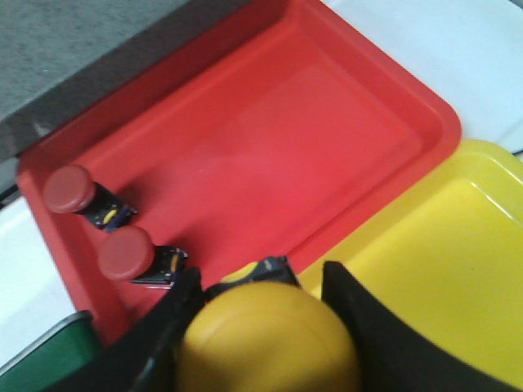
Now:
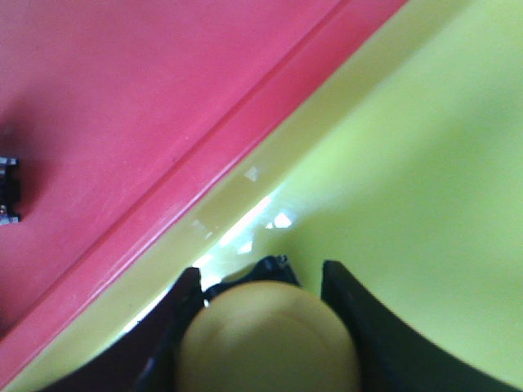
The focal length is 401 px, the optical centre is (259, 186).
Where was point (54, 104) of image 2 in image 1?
[214, 221]
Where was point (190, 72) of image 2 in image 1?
[290, 212]
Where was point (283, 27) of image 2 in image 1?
[339, 196]
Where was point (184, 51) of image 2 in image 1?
[287, 201]
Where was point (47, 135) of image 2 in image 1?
[209, 236]
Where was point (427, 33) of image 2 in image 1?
[410, 206]
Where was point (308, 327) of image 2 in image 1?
moved
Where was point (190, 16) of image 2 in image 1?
[292, 186]
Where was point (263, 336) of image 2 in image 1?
moved
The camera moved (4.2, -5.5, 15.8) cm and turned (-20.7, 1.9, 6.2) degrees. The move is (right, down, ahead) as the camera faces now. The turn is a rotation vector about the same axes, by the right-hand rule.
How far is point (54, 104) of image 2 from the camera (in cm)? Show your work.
Match in image 1: (214, 221)
Lens distortion: small
With the camera's turn undone = (214, 221) rotated by (20.7, -1.9, -6.2) degrees = (195, 79)
Shift in x = 195 − 54 = 141 px
Pixels from centre = 195 − 259 = -64 px
Depth = (focal length × move right − pixels from centre × move ahead) / shift = (401 × 4.2 − (-64) × 15.8) / 141 = (1684.2 − (-1011.2)) / 141 = 2695.4 / 141 = 19.1 cm
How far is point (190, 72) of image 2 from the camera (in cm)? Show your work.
Match in image 1: (290, 212)
Lens distortion: small
With the camera's turn undone = (290, 212) rotated by (20.7, -1.9, -6.2) degrees = (272, 61)
Shift in x = 272 − 190 = 82 px
Pixels from centre = 272 − 259 = 13 px
Depth = (focal length × move right − pixels from centre × move ahead) / shift = (401 × 4.2 − 13 × 15.8) / 82 = (1684.2 − 205.4) / 82 = 1478.8 / 82 = 18.0 cm
